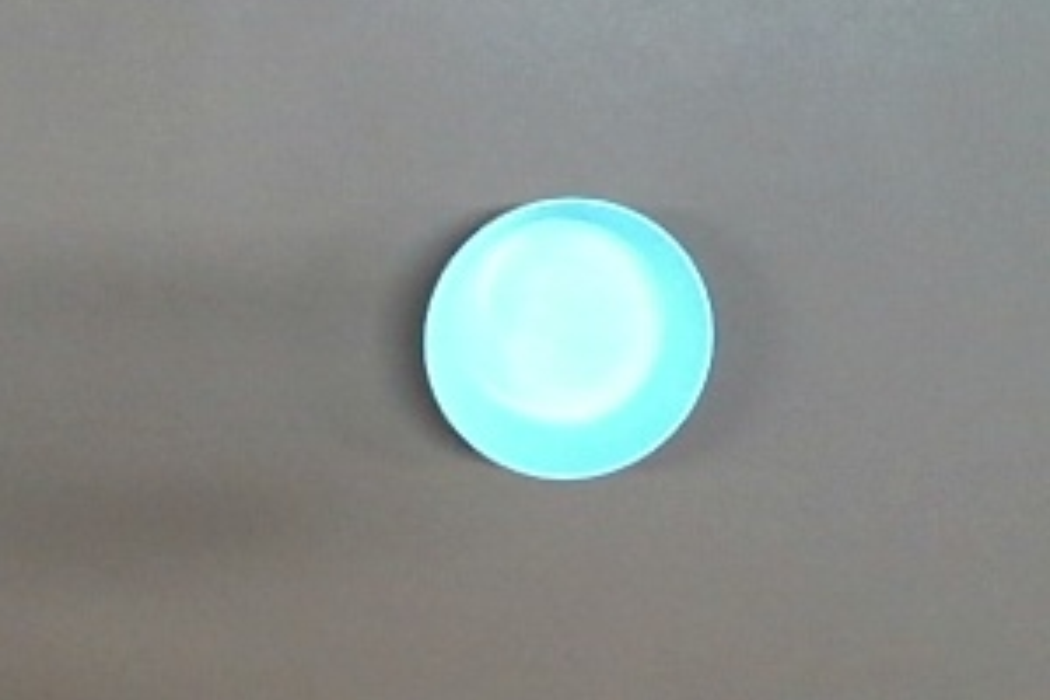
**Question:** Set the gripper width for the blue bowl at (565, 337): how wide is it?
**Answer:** 5 inches

